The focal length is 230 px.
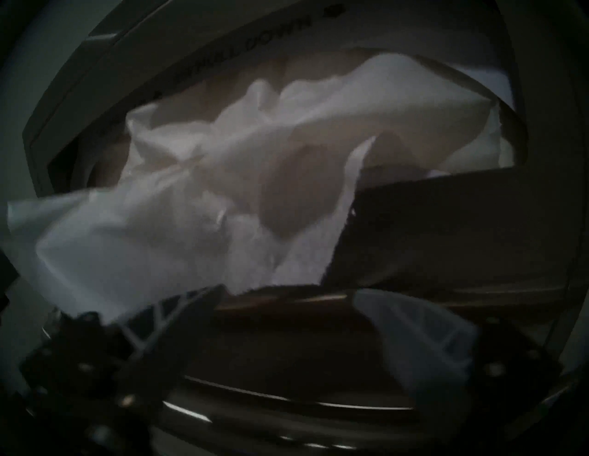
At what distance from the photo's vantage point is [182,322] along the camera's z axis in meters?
0.081

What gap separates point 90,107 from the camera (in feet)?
0.373

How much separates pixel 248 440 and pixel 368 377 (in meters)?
0.096

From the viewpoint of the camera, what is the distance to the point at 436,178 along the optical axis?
8.3 cm

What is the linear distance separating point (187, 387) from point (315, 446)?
91 mm

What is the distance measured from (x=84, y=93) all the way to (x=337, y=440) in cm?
23.7

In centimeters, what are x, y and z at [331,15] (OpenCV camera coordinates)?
(1.8, -9.1, 8.2)

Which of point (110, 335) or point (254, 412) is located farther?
point (254, 412)

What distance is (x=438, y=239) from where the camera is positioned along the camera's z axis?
0.303ft

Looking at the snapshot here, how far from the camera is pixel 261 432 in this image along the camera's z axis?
0.096 metres

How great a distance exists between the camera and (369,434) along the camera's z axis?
0.264ft

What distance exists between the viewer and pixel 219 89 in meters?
0.109

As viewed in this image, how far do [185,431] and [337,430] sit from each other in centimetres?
9.1

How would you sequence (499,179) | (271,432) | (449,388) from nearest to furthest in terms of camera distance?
(449,388)
(499,179)
(271,432)

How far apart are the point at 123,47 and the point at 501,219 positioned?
0.655ft

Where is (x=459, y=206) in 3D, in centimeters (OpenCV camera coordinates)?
(6.9, -0.8, 8.4)

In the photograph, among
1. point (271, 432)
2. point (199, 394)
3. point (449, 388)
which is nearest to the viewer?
point (449, 388)

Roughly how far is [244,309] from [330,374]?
0.084 meters

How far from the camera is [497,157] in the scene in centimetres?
7.8

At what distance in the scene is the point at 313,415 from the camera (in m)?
0.098

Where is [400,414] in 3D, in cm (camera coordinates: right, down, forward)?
(5.0, 8.6, 8.5)

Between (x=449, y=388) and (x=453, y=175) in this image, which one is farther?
(x=453, y=175)

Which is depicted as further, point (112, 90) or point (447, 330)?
point (112, 90)
